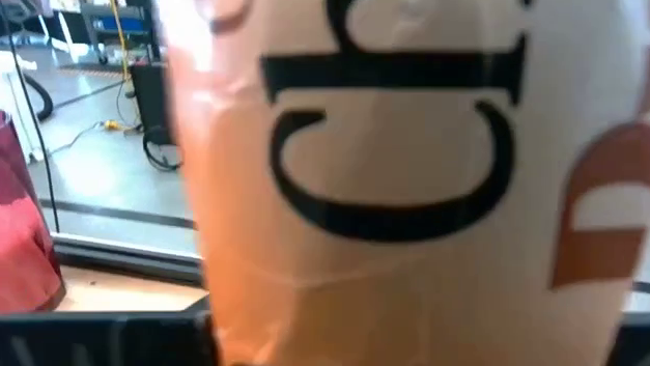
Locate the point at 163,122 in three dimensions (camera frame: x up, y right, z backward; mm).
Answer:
(434, -1167, -2406)

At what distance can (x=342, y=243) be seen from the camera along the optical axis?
0.04 m

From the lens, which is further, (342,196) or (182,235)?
(182,235)

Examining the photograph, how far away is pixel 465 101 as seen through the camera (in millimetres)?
41

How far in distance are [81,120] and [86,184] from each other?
1.22 meters

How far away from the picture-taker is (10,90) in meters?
2.24

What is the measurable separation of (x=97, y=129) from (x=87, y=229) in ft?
4.91

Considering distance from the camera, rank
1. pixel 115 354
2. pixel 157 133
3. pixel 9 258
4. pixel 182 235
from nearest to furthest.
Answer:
pixel 115 354, pixel 9 258, pixel 182 235, pixel 157 133

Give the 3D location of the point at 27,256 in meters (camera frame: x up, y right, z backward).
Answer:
(-0.057, -0.231, -0.256)

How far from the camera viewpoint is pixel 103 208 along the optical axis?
186.6 cm

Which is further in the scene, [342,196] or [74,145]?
[74,145]

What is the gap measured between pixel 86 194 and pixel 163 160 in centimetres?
52.0

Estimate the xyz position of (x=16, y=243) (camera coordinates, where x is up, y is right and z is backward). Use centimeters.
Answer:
(-4.5, -23.0, -24.6)

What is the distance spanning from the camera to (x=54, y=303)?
0.28 m

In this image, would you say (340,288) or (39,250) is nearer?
(340,288)

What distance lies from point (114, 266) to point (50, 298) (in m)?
0.05

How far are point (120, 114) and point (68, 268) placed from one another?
3.26m

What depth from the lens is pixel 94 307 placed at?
0.28 meters

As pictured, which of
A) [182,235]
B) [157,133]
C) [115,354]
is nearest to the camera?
[115,354]

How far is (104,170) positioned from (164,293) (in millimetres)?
2361

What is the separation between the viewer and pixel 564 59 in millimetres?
39

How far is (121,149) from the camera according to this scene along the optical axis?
2513 mm

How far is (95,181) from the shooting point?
211.7 cm
